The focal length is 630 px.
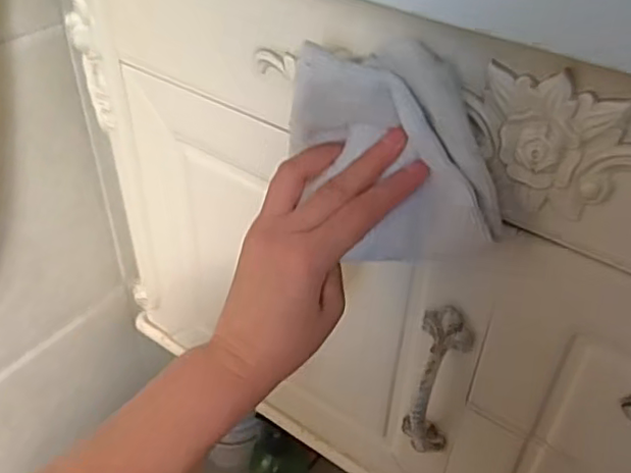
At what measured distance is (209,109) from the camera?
0.521 m

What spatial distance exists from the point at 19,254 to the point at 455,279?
1.347ft

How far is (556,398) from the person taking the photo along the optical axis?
1.313ft

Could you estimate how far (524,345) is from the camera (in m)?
0.394

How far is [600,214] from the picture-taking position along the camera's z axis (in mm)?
318

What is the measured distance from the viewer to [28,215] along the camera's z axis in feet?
1.905

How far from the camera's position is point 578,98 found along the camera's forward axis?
0.293 m

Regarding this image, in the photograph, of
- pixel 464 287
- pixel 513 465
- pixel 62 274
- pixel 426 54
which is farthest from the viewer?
pixel 62 274

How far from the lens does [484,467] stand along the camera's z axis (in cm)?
48.6

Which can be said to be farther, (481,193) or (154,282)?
(154,282)

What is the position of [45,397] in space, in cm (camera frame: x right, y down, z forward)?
(-29.8, 17.9, 70.9)

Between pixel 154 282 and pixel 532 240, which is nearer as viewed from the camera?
pixel 532 240

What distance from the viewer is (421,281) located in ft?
1.396

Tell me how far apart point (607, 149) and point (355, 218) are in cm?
12.8

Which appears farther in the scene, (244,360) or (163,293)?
(163,293)

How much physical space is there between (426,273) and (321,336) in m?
0.099

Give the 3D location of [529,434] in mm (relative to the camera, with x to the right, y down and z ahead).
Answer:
(150, 138, 433)

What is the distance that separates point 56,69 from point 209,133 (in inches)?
5.81

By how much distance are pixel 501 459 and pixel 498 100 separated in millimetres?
284

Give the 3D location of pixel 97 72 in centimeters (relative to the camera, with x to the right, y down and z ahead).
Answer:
(-18.1, -13.6, 53.7)

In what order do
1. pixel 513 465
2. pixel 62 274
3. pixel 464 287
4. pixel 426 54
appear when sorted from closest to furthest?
pixel 426 54, pixel 464 287, pixel 513 465, pixel 62 274

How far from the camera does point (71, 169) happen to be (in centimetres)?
60.1

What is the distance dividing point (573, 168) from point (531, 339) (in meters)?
0.126
